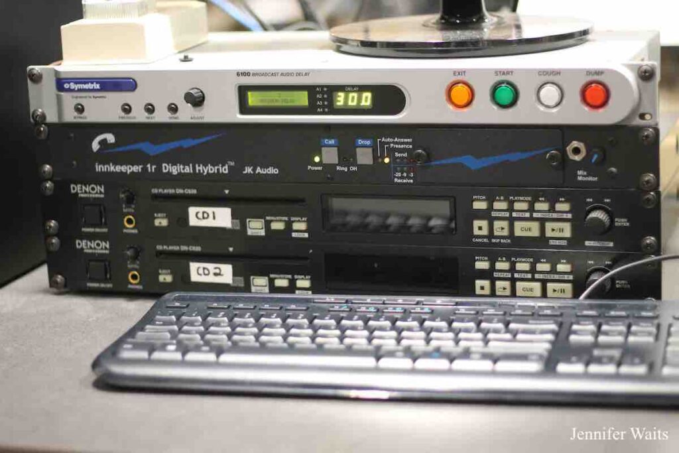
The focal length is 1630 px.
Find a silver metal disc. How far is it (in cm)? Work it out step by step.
Location: (458, 37)
Edge pixels: (332, 39), (589, 33)
Size in pixels = √((589 − 332)² + (39 − 33)²) = 257 px
Actual size ≈ 20.1 cm
Distance from the camera = focal length × actual size ÷ size in pixels = 1630 × 20.1 ÷ 257 = 127.5 cm
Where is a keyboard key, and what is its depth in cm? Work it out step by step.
Location: (299, 359)
Edge pixels: (219, 357), (376, 361)
Size in pixels = √((376 − 219)² + (361 − 357)²) = 157 px
Actual size ≈ 10.7 cm
Distance from the camera = focal length × actual size ÷ size in pixels = 1630 × 10.7 ÷ 157 = 111.1 cm
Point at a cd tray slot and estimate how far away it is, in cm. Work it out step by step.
Location: (229, 199)
Edge pixels: (151, 197), (305, 201)
Size in pixels = √((305 − 151)² + (201 − 197)²) = 154 px
Actual size ≈ 12.2 cm
Distance from the camera = focal length × actual size ÷ size in pixels = 1630 × 12.2 ÷ 154 = 129.1 cm
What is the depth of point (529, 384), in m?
1.058
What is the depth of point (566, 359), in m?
1.074
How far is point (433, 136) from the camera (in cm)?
123.5
